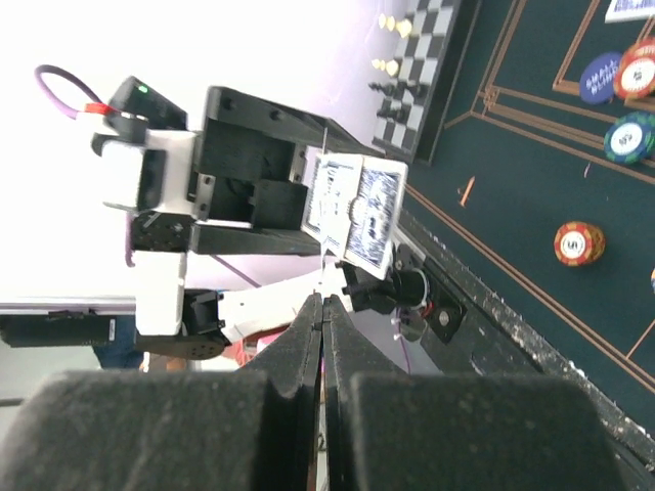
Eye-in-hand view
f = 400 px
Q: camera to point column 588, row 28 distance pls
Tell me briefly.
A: Somewhere near 42 cm.
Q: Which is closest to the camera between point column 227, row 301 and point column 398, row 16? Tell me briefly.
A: Point column 227, row 301, it seems.
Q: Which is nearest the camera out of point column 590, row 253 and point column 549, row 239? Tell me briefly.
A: Point column 590, row 253, by the look of it.
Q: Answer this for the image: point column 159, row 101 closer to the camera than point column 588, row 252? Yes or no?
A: yes
